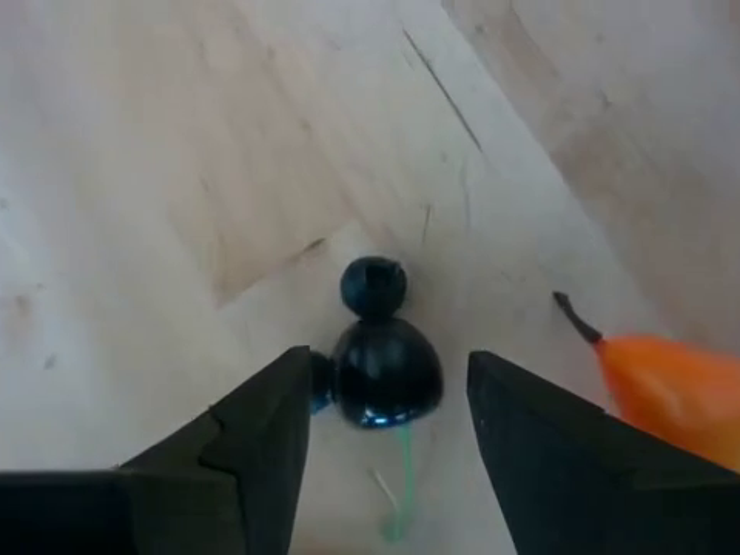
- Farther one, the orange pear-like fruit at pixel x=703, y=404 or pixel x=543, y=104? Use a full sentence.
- As for the orange pear-like fruit at pixel x=703, y=404 and pixel x=543, y=104, the farther away is pixel x=543, y=104.
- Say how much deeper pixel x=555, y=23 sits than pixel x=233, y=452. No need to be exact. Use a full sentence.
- The difference in camera distance, pixel x=555, y=23 minus pixel x=233, y=452, is 59 millimeters.
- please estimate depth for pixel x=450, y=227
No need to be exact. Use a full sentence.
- The z-distance from the camera to pixel x=450, y=227 is 122 millimeters.
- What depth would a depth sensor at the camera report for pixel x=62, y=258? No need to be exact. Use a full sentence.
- The depth of pixel x=62, y=258 is 137 millimeters.
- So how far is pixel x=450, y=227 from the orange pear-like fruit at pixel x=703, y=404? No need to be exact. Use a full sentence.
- Going straight from pixel x=450, y=227 to the orange pear-like fruit at pixel x=703, y=404 covers 61 millimeters.
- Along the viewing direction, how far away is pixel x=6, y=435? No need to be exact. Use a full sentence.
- Relative to the camera, pixel x=6, y=435 sits at a depth of 137 millimeters.
